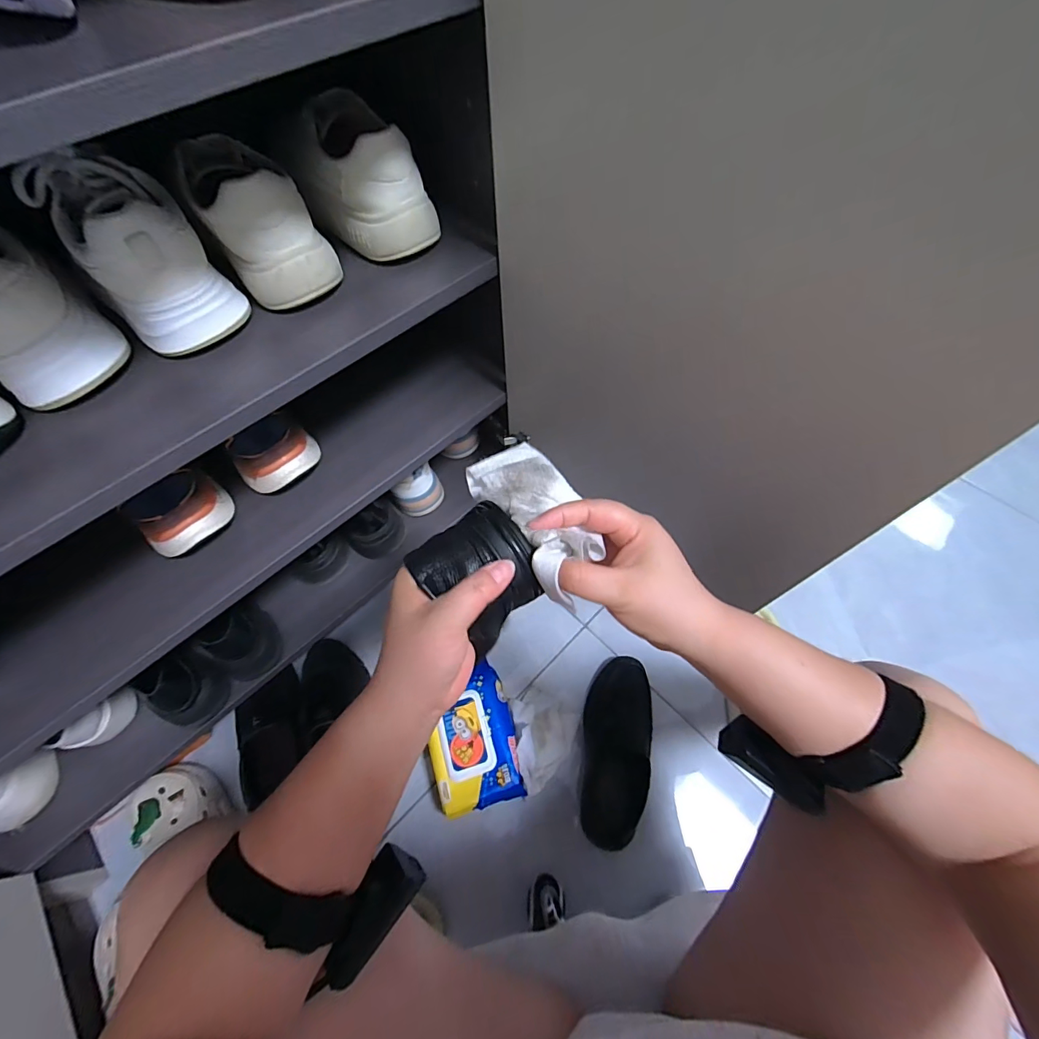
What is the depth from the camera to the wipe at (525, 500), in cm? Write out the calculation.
Opposite edges: (467, 468), (575, 611)
Real size parallel to the image plane ≈ 12.3 cm
Size in the image = √((575 − 467)² + (611 − 468)²) = 179 px
Focal length ≈ 450 px
Distance = focal length × real size ÷ size in the image = 450 × 12.3 ÷ 179 = 30.9 cm
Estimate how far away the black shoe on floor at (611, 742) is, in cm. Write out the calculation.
Opposite edges: (618, 656), (612, 851)
Real size parallel to the image plane ≈ 29.7 cm
Size in the image = √((618 − 612)² + (851 − 656)²) = 195 px
Distance = focal length × real size ÷ size in the image = 450 × 29.7 ÷ 195 = 68.5 cm
